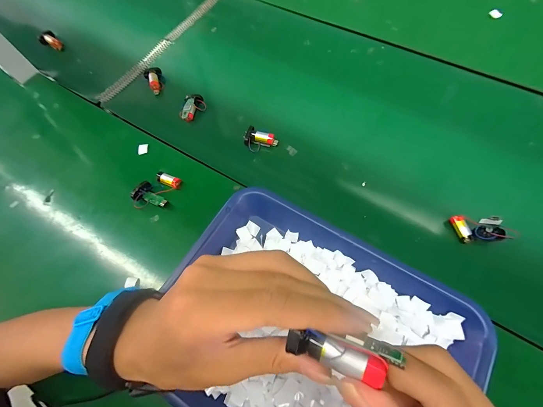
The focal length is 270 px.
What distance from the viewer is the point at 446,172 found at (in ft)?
1.36

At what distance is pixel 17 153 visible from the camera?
1.468 ft

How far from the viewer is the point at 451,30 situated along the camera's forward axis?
1.683 feet

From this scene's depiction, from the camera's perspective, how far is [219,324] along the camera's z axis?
0.13 m

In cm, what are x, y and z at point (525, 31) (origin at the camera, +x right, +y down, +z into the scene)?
(48.9, -33.1, 52.2)

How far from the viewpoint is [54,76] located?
53.8 centimetres

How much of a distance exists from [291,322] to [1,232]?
19.17 inches

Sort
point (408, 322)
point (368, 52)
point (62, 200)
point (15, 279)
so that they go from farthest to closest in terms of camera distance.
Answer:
1. point (368, 52)
2. point (62, 200)
3. point (15, 279)
4. point (408, 322)

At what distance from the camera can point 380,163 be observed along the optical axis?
418mm

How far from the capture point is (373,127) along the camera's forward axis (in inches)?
17.40

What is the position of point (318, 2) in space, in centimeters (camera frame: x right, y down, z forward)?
(10.3, -43.5, 58.5)

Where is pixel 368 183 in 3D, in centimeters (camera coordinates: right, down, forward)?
(14.6, -3.1, 40.7)

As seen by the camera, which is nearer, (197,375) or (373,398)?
(373,398)

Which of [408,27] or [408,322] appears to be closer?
[408,322]

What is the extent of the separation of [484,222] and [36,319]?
0.50m

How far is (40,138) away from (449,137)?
68.9 cm

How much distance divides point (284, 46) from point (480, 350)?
1.880 feet

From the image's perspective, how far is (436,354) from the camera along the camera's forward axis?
13.2cm

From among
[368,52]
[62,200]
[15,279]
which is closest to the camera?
[15,279]

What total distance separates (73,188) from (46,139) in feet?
0.40

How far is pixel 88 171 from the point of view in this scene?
1.417ft

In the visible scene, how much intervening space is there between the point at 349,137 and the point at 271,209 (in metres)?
0.19
